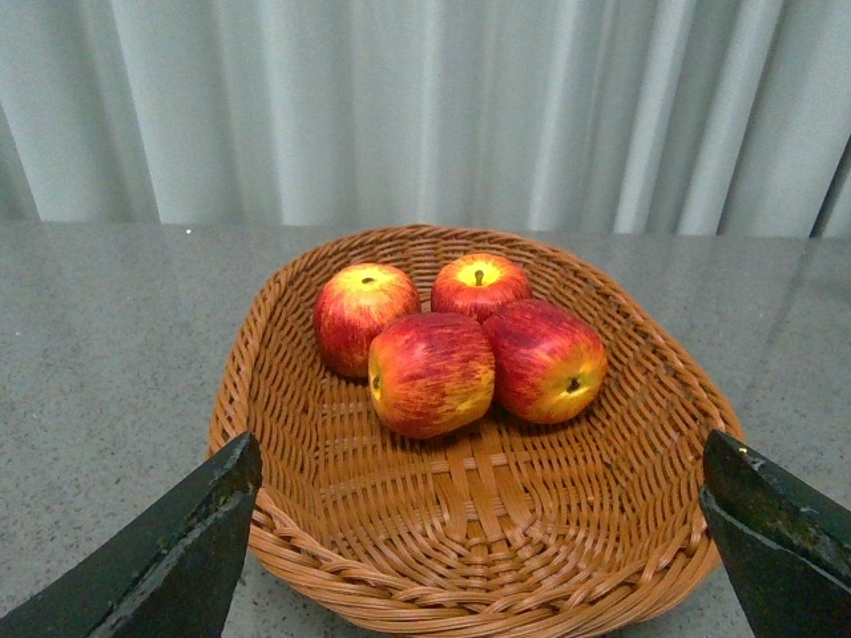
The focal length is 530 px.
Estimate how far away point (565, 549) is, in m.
0.238
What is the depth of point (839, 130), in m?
0.585
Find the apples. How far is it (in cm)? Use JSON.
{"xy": [432, 374], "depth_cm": 26.4}
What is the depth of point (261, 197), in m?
0.648
